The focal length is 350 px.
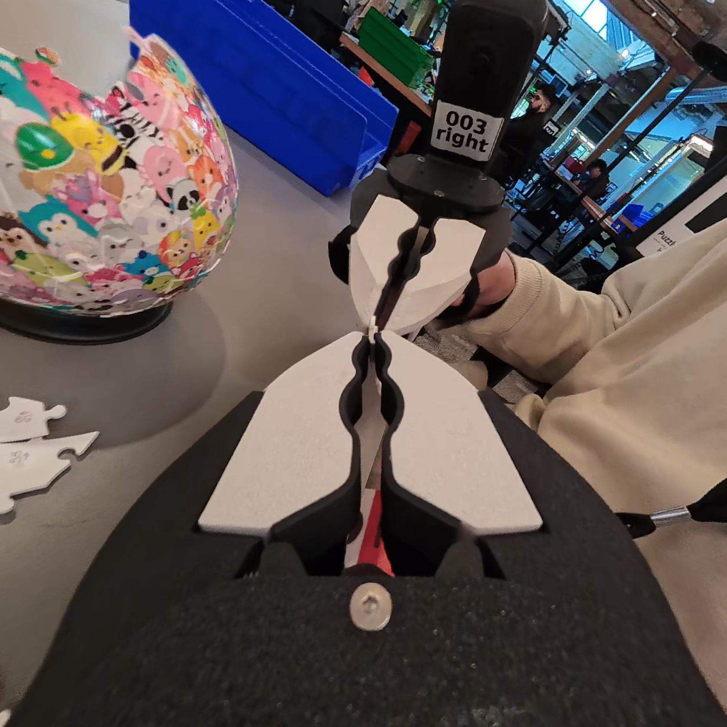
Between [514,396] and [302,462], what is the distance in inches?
17.72

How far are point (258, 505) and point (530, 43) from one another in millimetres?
218

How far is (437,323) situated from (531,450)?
9.55 inches

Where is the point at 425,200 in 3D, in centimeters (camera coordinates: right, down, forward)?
(3.6, -9.3, 20.1)

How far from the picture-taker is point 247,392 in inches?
8.49

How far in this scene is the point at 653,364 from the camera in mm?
260

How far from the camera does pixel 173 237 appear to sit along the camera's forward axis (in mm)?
143

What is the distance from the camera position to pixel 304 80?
374 millimetres

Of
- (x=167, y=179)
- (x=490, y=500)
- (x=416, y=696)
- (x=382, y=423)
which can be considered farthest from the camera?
(x=382, y=423)

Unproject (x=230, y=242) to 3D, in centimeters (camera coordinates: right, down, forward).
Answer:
(-10.9, -10.0, 29.6)

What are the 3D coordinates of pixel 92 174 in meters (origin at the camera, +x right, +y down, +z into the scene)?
(-0.087, -0.061, 0.117)

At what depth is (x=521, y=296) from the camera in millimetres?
299

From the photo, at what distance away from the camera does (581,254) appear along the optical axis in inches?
147.48

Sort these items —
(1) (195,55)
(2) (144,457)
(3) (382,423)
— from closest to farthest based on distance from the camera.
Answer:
(2) (144,457) → (3) (382,423) → (1) (195,55)

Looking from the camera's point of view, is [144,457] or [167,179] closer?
[167,179]

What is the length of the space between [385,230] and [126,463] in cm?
16.3

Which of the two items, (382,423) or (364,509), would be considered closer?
(364,509)

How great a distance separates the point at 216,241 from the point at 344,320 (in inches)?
6.12

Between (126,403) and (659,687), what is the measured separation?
0.204 metres

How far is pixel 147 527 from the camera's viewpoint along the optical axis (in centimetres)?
6.4

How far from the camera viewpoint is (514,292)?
296 mm

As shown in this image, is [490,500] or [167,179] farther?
[167,179]

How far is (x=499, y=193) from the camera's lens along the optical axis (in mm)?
208
